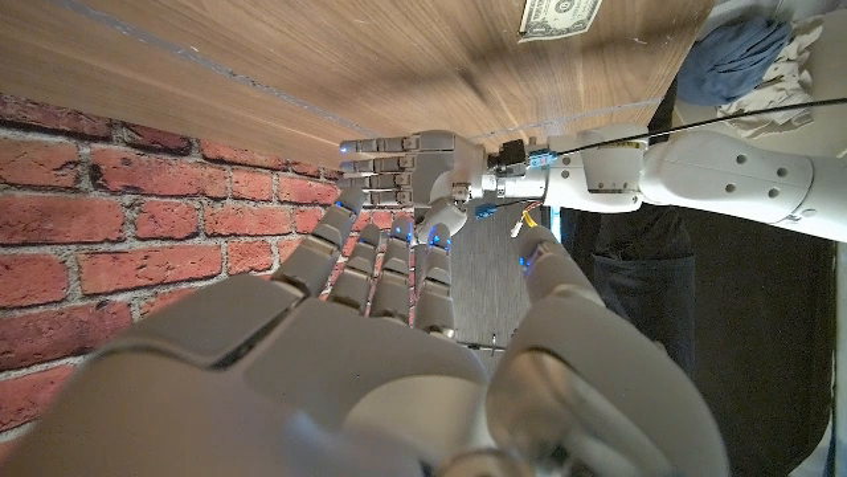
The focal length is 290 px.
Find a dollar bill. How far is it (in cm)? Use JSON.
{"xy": [557, 19], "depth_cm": 26.8}
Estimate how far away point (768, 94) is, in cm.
118.3
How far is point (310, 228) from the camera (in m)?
0.751
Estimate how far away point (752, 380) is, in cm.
146.0
